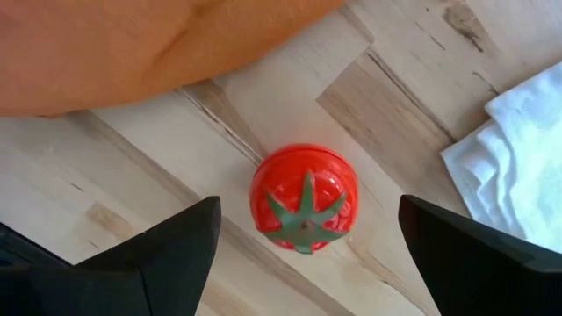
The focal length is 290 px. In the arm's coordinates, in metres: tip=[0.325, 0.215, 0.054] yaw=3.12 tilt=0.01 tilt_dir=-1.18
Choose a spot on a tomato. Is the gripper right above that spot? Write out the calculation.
Tomato: at (303, 192)
Going straight down, the gripper lands at: (312, 192)
Offset right in the image ≈ -0.004 m
Offset up in the image ≈ 0.000 m
Image right, in the arm's axes = (cos(yaw), sin(yaw)) = (cos(3.12), sin(3.12)) = (-1.000, 0.022)
Image up, in the arm's axes = (-sin(yaw), cos(yaw)) = (-0.022, -1.000)
Move = offset right × image right + offset up × image up = -0.004 × (-1.000, 0.022) + 0.000 × (-0.022, -1.000) = (0.004, 0.000) m
New position = tip + move = (0.325, 0.215) + (0.004, 0.000) = (0.329, 0.215) m
Distance to move = √(0.004² + 0.000²) = 0.004 m
Lined up (within 0.02 m)? 0.004 < 0.02, so yes
